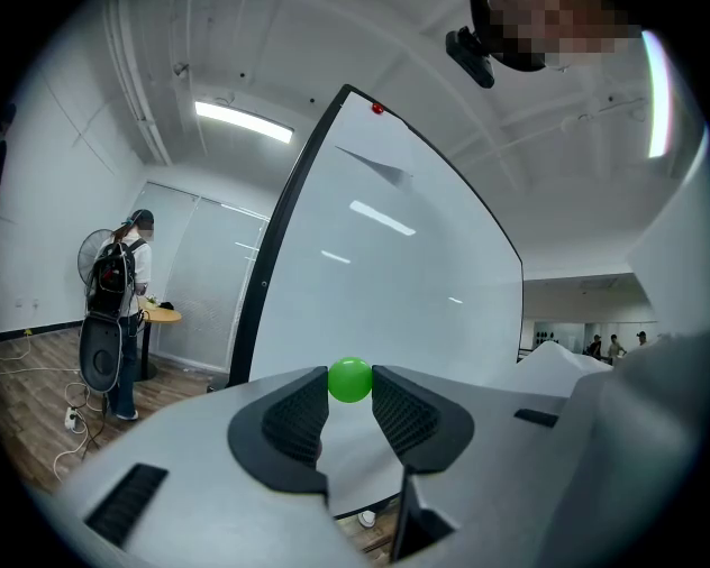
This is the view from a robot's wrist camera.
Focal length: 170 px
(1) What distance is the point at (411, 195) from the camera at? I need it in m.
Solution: about 0.283 meters
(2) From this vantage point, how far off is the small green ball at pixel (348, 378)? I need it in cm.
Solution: about 10.2 centimeters
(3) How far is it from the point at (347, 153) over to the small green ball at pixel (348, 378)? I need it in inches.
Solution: about 11.5 inches
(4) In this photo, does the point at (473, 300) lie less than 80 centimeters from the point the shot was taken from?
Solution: yes
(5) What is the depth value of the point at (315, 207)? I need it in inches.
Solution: about 7.8 inches
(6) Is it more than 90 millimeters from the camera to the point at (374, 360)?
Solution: yes
